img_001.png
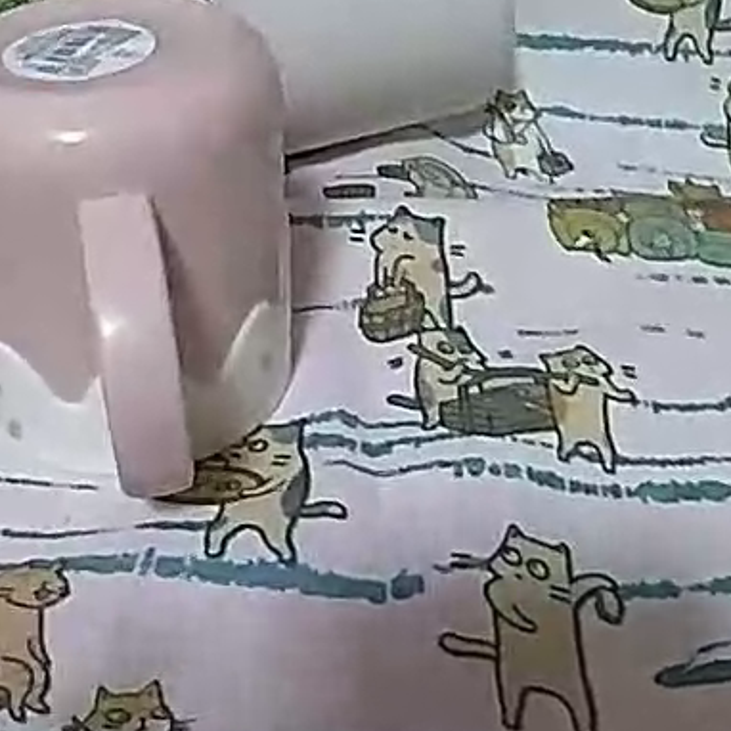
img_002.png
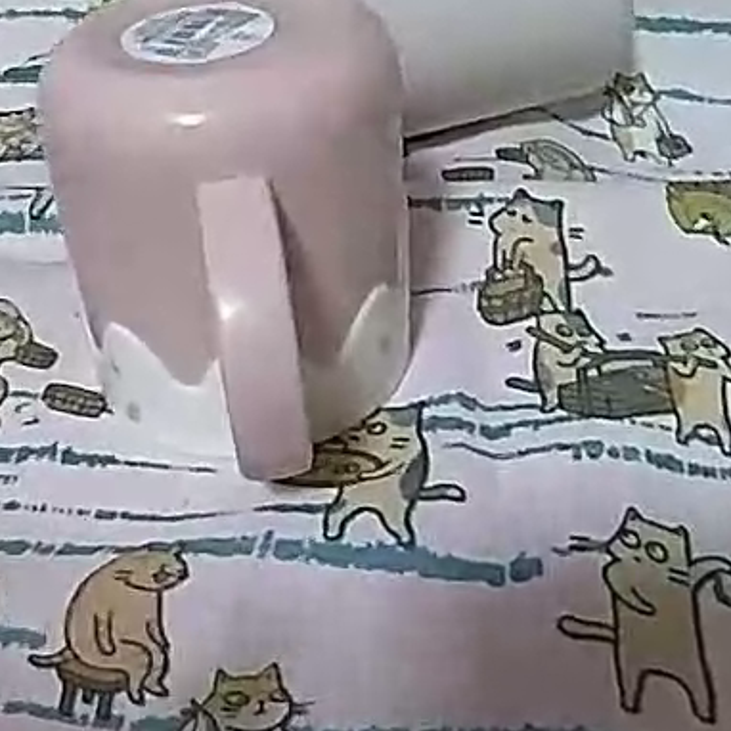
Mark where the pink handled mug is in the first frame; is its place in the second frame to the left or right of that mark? right
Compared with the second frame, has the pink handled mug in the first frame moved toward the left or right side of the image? left
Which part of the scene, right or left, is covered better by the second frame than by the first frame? left
